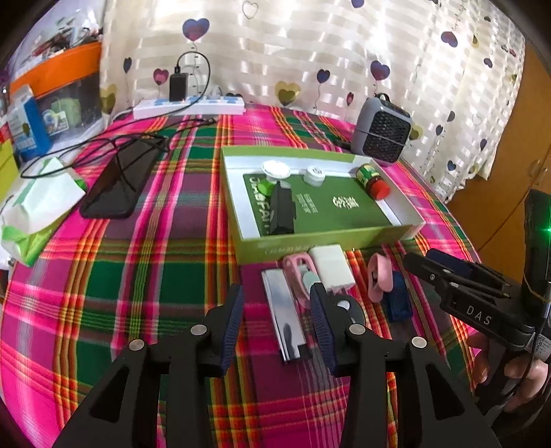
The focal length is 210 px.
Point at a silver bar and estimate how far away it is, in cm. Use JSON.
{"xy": [284, 318], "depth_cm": 14.9}
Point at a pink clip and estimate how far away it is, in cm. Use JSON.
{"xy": [298, 275], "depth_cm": 16.2}
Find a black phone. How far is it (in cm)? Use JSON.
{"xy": [119, 182], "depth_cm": 19.9}
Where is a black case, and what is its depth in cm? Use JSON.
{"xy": [282, 210], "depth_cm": 19.3}
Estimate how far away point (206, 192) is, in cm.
22.9
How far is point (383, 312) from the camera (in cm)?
17.6
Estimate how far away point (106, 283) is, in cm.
13.6
